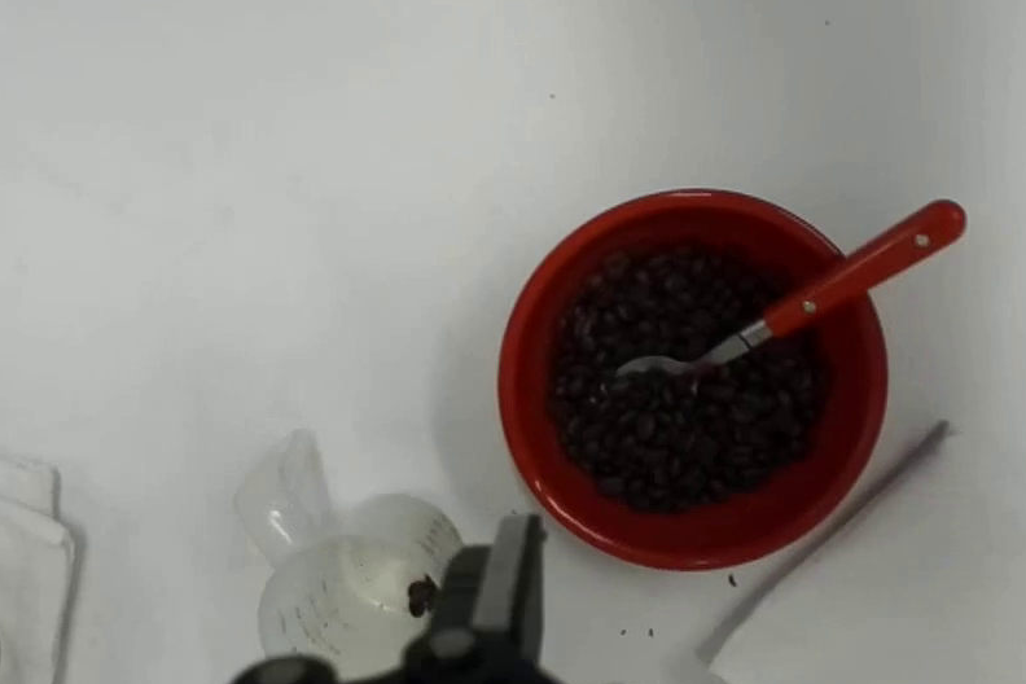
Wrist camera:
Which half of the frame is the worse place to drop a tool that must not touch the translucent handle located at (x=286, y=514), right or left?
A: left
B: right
A
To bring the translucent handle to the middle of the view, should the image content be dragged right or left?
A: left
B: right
B
